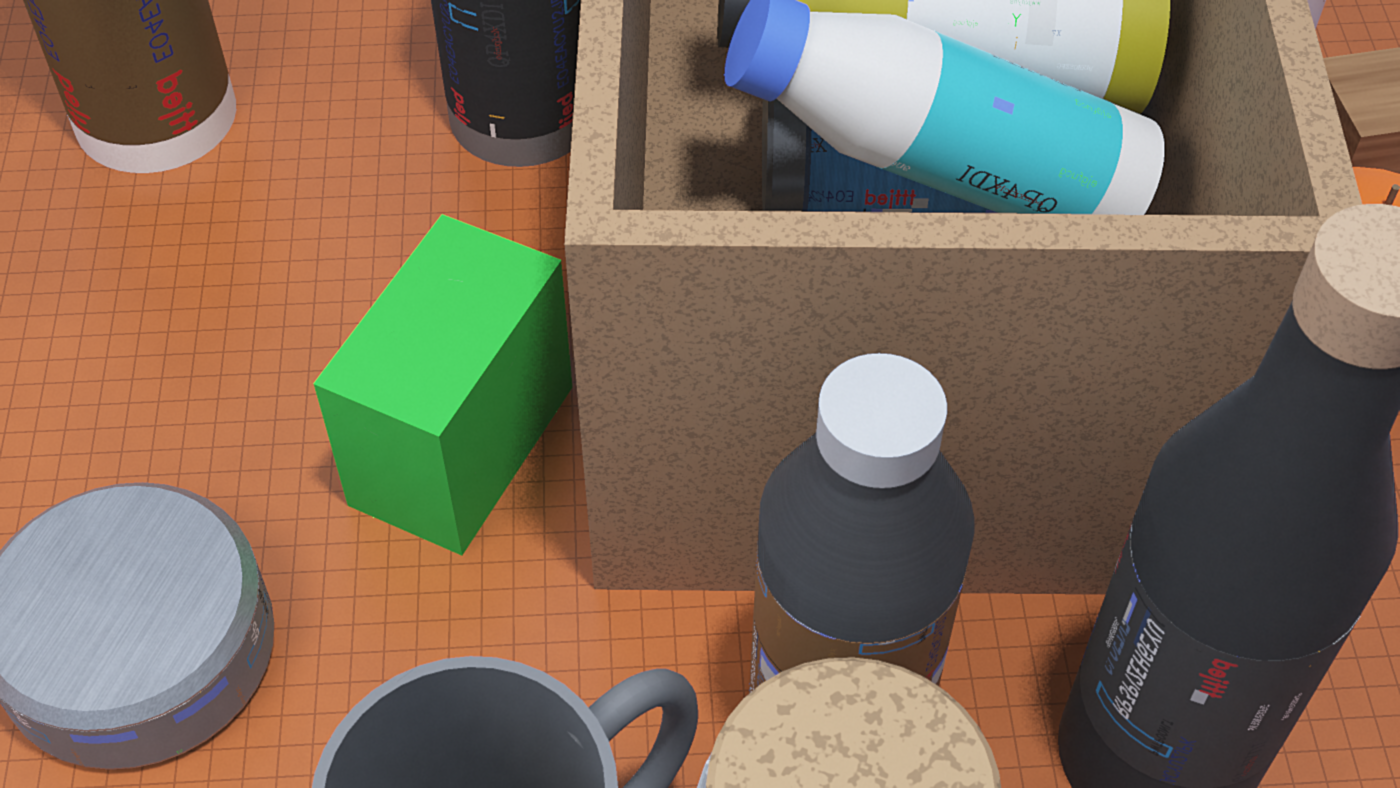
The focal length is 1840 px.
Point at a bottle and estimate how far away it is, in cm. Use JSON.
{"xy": [863, 529], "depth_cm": 44.6}
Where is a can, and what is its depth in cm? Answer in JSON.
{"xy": [130, 625], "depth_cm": 54.5}
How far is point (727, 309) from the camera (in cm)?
47.5
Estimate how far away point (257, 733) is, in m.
0.563
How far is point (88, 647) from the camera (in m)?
0.540
